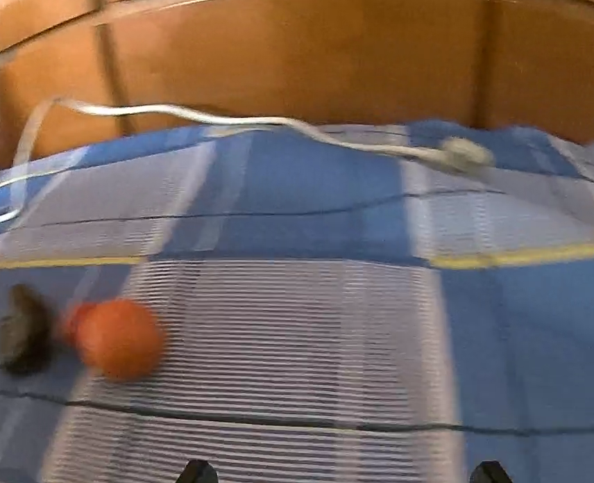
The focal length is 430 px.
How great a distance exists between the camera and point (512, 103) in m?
0.39

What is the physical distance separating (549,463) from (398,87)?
368mm

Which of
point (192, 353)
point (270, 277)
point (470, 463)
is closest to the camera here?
point (470, 463)

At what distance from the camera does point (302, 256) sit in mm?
249

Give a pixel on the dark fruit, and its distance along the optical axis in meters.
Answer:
(21, 332), 0.189 meters

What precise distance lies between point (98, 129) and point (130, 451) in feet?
1.38

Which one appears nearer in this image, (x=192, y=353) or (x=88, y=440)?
(x=88, y=440)

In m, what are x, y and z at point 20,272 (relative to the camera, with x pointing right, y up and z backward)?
(-0.209, -0.010, -0.275)

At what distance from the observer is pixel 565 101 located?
1.229 ft

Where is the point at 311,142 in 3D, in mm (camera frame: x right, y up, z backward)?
(10, 77, -325)

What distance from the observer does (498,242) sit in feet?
0.75

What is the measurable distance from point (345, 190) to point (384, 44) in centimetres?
19.7

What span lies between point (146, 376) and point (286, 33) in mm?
342

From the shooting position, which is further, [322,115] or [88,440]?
[322,115]

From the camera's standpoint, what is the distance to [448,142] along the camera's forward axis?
1.022ft

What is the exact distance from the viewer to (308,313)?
8.37 inches

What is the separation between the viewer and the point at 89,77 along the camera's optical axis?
17.00 inches

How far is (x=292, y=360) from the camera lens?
0.622 ft
